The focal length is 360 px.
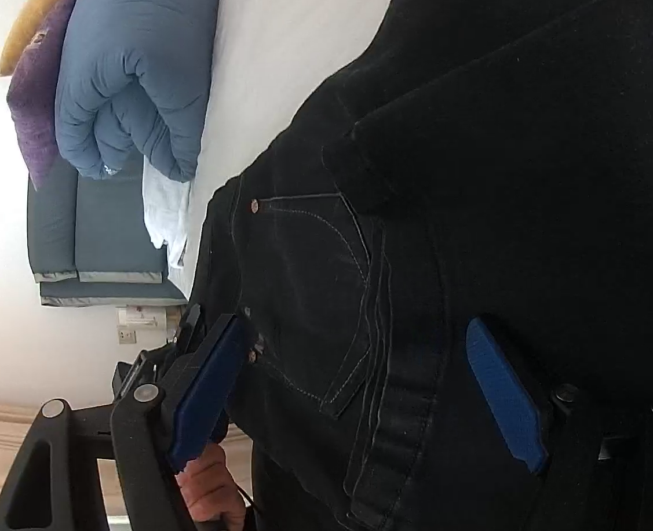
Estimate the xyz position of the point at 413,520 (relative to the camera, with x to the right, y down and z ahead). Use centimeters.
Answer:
(3.6, 11.7, 12.8)

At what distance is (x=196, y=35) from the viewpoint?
1.812 feet

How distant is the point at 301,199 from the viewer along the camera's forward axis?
205 mm

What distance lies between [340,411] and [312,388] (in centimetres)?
2.7

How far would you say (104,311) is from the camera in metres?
1.634

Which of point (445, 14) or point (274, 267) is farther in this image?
point (274, 267)

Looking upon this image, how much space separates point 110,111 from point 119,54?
283mm

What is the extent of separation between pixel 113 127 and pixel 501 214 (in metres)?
0.991

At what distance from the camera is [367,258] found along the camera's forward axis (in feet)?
0.529

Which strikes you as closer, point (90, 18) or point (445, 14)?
point (445, 14)

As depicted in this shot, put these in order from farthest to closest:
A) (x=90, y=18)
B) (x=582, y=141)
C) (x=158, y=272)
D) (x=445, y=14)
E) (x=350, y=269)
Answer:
(x=158, y=272) → (x=90, y=18) → (x=350, y=269) → (x=445, y=14) → (x=582, y=141)

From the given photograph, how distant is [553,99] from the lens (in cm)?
7.7

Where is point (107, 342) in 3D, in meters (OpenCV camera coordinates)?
(-1.210, 0.445, 1.668)

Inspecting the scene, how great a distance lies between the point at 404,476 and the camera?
0.138 meters

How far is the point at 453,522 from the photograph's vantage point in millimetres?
114

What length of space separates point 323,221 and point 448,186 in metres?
0.086

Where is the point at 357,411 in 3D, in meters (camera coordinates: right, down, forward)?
(0.015, 0.076, 0.173)

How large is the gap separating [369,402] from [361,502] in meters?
0.056

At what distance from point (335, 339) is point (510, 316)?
102 mm

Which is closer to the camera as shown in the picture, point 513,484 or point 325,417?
point 513,484

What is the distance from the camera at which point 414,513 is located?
0.423 ft

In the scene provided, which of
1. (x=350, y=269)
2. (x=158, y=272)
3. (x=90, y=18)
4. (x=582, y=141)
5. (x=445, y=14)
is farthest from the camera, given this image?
(x=158, y=272)

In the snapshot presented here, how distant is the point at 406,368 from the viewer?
143 millimetres
